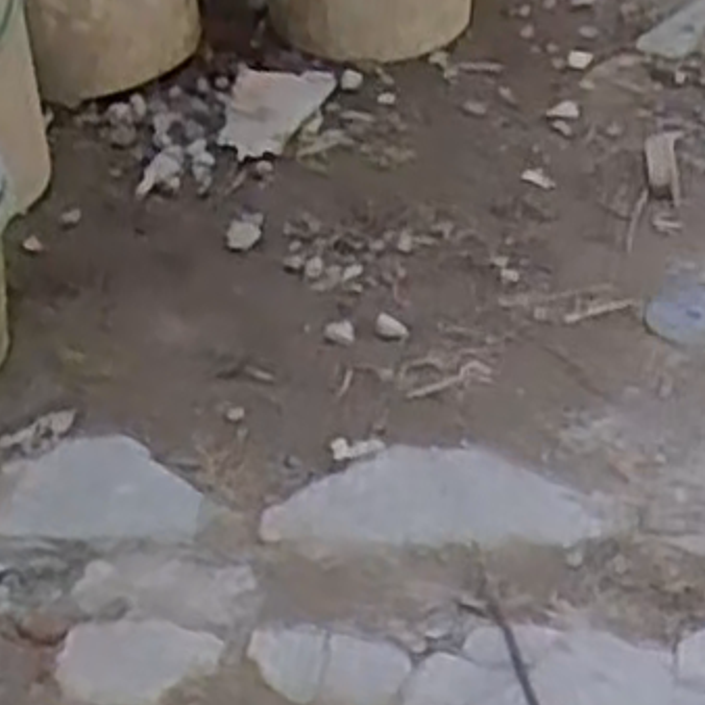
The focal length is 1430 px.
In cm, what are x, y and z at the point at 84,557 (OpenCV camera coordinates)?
(-20.1, 15.4, 108.1)

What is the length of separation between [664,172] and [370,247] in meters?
0.33

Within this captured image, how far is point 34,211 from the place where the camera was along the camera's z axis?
1.48 m

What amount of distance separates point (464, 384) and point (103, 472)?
0.31 meters

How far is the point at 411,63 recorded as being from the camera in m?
1.69

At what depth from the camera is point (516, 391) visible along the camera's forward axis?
4.011 feet

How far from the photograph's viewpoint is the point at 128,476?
1164 mm

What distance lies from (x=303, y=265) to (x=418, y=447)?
27.8 cm

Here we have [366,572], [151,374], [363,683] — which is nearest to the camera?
[363,683]

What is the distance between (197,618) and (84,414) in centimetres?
27.1

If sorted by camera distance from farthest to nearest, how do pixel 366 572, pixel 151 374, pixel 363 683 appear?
pixel 151 374 → pixel 366 572 → pixel 363 683

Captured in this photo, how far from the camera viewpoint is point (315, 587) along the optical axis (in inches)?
41.73

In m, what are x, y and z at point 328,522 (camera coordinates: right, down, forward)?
(-0.018, 0.132, 1.111)

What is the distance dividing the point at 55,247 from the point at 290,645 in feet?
1.91

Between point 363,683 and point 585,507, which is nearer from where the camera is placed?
point 363,683

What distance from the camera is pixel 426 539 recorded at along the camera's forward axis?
1088mm

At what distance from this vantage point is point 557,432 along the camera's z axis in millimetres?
1181

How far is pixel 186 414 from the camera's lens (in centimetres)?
121.8

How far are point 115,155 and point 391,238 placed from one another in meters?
0.34

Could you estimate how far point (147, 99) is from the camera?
1.62 metres

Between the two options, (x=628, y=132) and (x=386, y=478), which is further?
(x=628, y=132)

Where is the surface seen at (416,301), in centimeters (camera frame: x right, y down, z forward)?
(5.9, -4.7, 132.0)

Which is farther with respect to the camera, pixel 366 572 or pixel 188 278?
pixel 188 278
